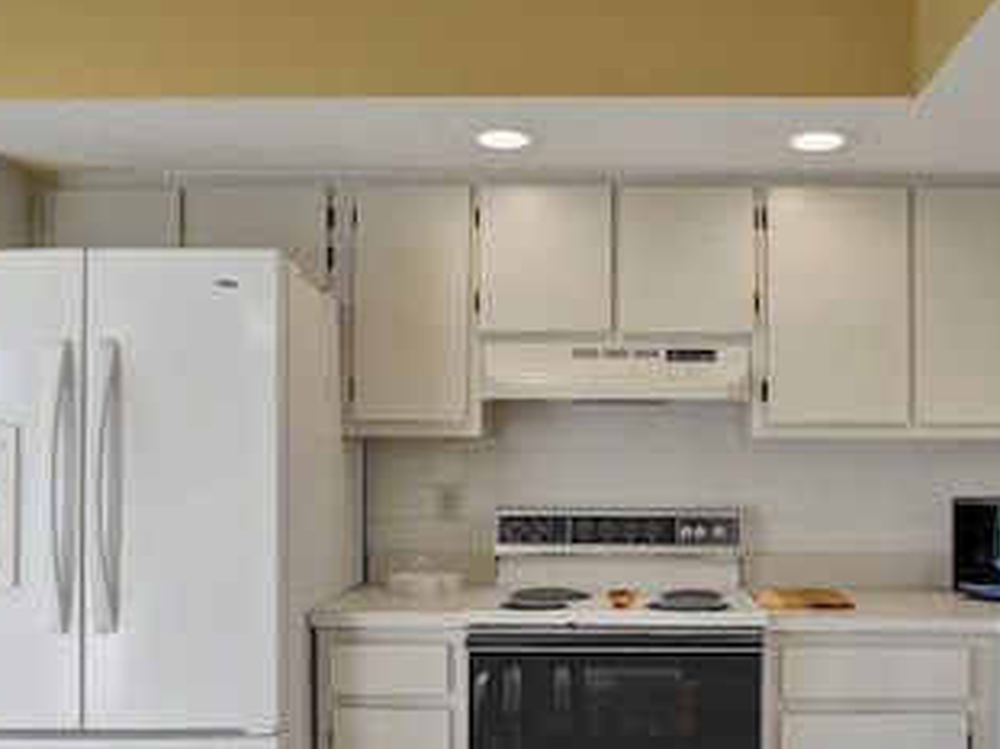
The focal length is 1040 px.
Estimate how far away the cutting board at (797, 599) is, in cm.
298.8
